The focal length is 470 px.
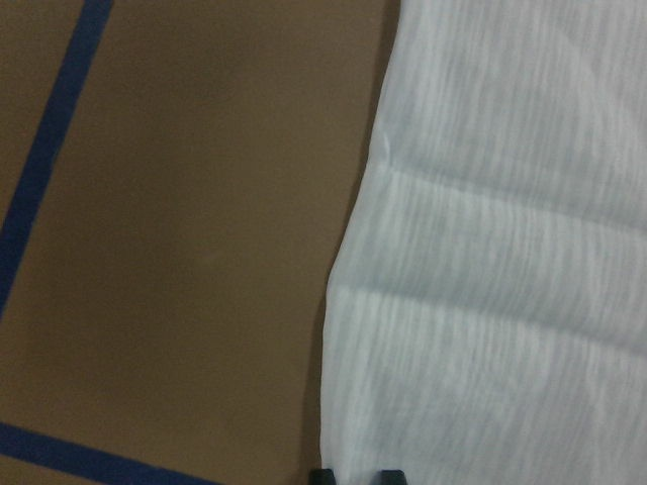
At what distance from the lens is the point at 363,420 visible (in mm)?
151

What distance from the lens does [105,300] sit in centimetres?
15.6

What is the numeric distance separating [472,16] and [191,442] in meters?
0.18

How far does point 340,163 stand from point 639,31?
0.12 meters

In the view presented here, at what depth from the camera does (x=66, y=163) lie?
16.0 centimetres

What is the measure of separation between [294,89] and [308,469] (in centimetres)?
12.9

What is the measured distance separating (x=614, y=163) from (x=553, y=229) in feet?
0.11

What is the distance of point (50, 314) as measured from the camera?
155mm

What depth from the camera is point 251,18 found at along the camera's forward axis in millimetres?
167

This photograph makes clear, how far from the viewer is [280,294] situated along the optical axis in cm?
15.9

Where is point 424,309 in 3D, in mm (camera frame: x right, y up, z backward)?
(34, -22, -159)

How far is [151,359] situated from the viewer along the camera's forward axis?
155 mm

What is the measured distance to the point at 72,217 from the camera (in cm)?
15.8

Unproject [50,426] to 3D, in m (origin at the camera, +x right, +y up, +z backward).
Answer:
(-0.089, -0.059, -0.152)

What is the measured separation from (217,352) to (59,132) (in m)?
0.09

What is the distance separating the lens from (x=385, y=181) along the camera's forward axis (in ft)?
0.53

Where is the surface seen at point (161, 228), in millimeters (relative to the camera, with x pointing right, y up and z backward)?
(-55, 6, -159)
